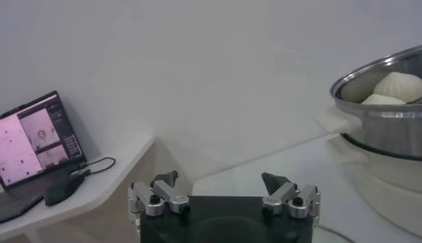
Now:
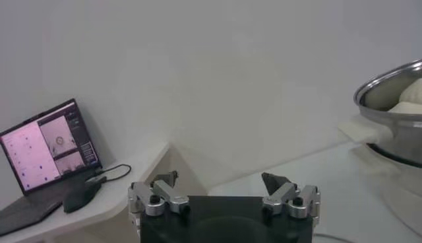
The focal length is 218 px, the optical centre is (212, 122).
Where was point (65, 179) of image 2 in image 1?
[48, 173]
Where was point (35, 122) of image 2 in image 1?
[15, 115]
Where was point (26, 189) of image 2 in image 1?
[6, 184]
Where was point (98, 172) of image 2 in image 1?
[82, 165]
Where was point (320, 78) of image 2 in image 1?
[302, 72]
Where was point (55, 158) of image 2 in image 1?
[37, 152]
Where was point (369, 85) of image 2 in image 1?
[345, 79]
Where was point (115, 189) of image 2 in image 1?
[98, 181]
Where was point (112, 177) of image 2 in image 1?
[96, 170]
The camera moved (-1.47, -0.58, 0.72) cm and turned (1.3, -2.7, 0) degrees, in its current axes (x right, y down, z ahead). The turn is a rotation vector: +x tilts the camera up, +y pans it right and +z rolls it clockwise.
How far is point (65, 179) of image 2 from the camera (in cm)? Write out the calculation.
Same point in image 1: (48, 173)
Lens distortion: small
Without the rotation = (48, 173) rotated by (-1.3, 2.7, 0) degrees = (63, 176)
Disparity in y = 176 - 179 = -3 px, too small to triangulate
Depth by eye: about 76.0 cm
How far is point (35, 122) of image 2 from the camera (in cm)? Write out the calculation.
Same point in image 1: (15, 115)
Lens distortion: small
Without the rotation = (15, 115) rotated by (-1.3, 2.7, 0) degrees = (33, 120)
Disparity in x = 33 - 35 = -2 px, too small to triangulate
Depth by eye: about 74.3 cm
